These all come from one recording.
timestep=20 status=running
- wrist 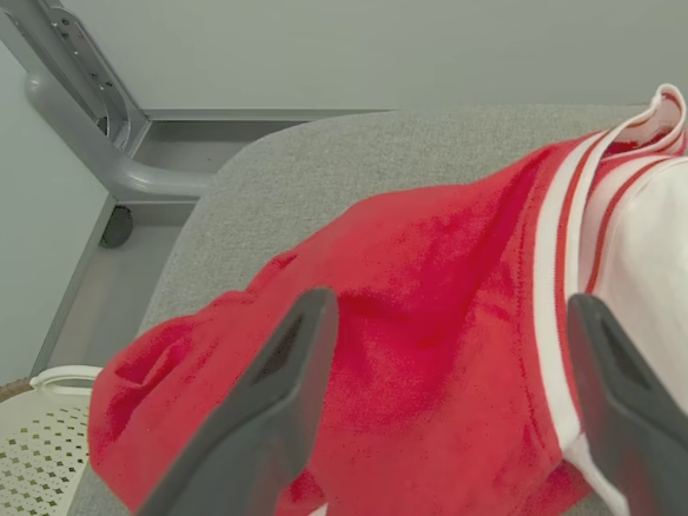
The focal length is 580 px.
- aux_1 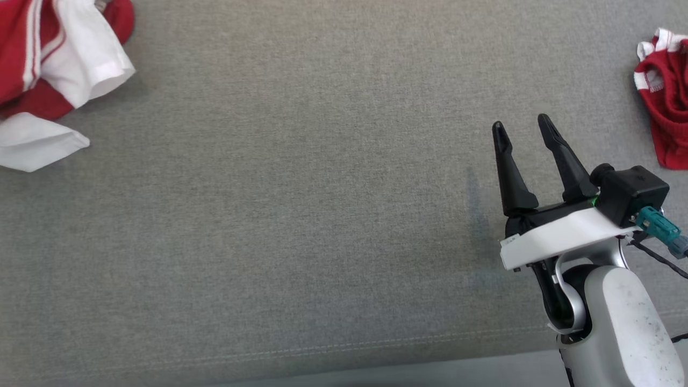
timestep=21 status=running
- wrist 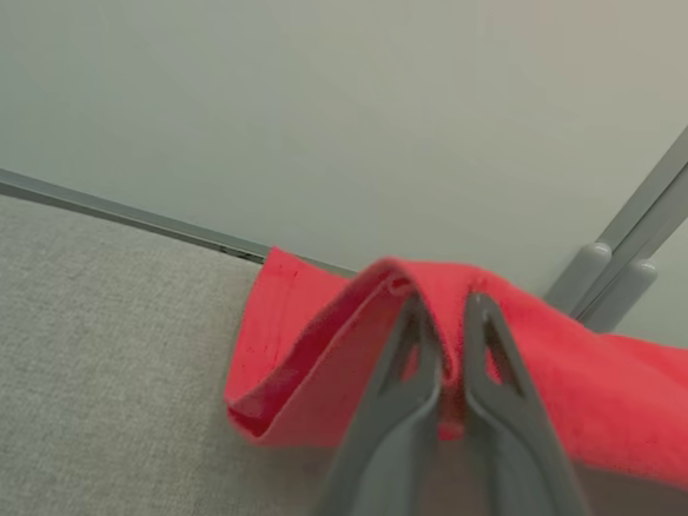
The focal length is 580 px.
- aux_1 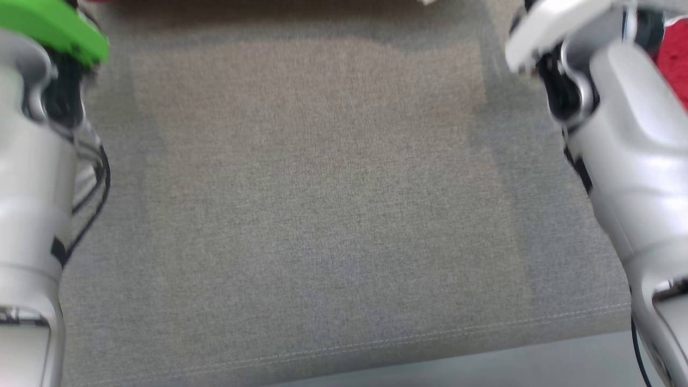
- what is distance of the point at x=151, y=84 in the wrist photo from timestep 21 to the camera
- The camera is 59.3 centimetres from the point at x=151, y=84 in the wrist photo from timestep 21.
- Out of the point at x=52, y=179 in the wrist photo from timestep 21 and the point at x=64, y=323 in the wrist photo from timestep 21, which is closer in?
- I'd say the point at x=64, y=323 in the wrist photo from timestep 21.
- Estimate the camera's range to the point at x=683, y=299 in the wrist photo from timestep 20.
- 17.0 centimetres.
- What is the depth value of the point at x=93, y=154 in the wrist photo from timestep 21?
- Its depth is about 66.2 centimetres.
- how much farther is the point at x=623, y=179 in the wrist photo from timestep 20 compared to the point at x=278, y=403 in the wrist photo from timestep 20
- Approximately 11.4 centimetres.
